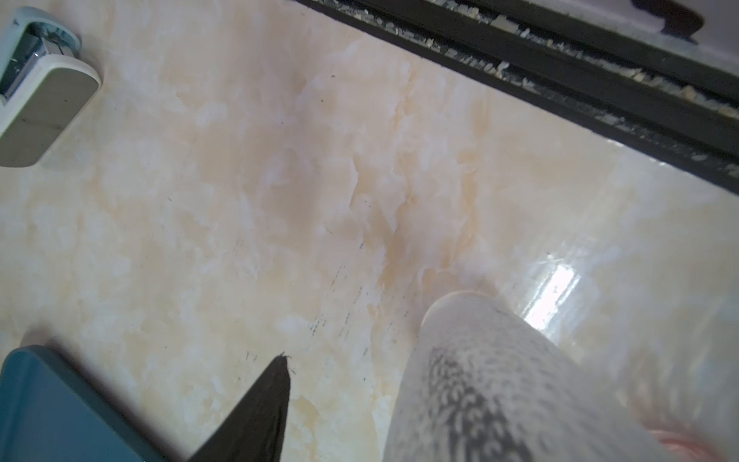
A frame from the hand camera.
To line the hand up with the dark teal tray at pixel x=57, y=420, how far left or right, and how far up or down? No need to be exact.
26 cm left, 15 cm down
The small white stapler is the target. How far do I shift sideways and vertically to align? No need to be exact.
21 cm left, 9 cm up
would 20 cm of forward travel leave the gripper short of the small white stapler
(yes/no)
No
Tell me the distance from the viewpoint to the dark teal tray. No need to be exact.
22 cm
